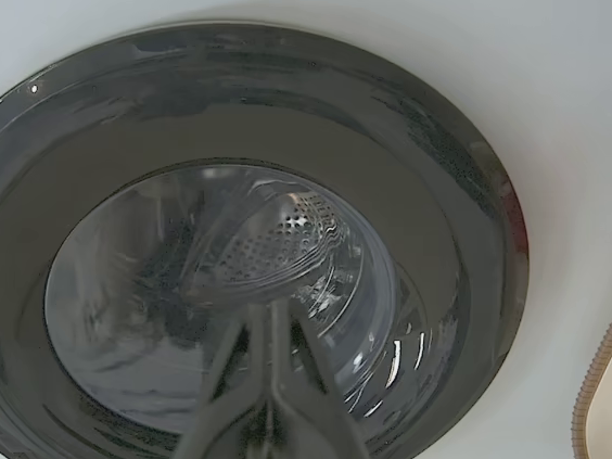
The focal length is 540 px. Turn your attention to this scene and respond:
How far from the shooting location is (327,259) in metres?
0.482

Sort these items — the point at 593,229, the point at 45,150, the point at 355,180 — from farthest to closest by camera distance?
1. the point at 593,229
2. the point at 355,180
3. the point at 45,150

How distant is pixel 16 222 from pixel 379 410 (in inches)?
14.25

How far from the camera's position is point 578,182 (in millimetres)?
441

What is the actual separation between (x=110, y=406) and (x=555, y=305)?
0.425 meters

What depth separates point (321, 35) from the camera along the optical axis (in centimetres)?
35.5

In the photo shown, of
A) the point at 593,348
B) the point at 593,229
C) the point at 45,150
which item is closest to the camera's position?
the point at 45,150

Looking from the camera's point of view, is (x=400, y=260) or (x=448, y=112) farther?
(x=400, y=260)

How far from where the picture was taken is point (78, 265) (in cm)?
42.3

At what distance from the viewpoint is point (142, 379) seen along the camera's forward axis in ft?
1.654

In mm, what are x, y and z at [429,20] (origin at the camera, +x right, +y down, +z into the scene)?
(81, -138, 359)

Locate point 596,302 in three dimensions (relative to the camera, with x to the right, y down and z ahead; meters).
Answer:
(0.269, 0.068, 0.514)

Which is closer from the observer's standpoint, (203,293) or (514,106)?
(514,106)

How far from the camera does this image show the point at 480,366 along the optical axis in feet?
1.611

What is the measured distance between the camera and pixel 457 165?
38.1 cm

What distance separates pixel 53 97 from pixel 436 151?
0.823ft

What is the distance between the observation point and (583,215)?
1.506ft

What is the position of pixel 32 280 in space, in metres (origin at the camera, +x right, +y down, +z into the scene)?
(-0.206, 0.039, 0.386)

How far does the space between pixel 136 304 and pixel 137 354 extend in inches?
2.19

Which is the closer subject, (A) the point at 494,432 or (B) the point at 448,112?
(B) the point at 448,112

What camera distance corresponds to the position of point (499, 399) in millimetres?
564

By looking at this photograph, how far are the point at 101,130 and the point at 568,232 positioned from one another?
382 mm

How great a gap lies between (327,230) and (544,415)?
0.332m
